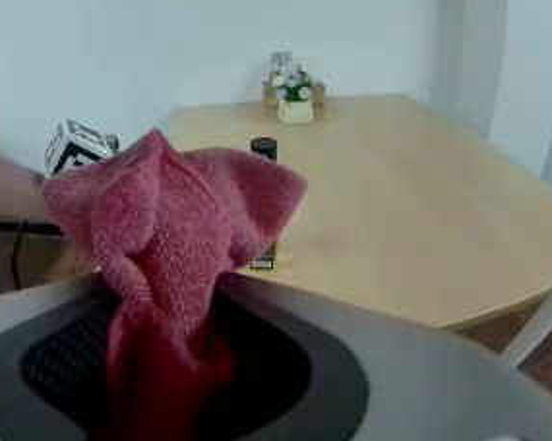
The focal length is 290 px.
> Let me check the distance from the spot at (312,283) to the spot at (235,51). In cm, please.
91.9 cm
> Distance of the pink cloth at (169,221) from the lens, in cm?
8.9 cm
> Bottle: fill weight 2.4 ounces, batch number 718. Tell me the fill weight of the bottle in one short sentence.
The bottle's fill weight is 2.4 ounces.
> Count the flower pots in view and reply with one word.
One
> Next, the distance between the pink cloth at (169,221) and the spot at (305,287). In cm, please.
38.6 cm
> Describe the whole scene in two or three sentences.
A pinkish-red cloth is bunched up in the foreground, in front of a grey and black device. Behind it is a light wooden table with a dark-capped bottle partly hidden by the cloth and a small pot of white flowers near the far edge. The walls are pale, and a cube with black and white markings is at the left.
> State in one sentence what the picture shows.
The picture shows a reddish cloth held up close to the camera, with a light wooden table behind it.
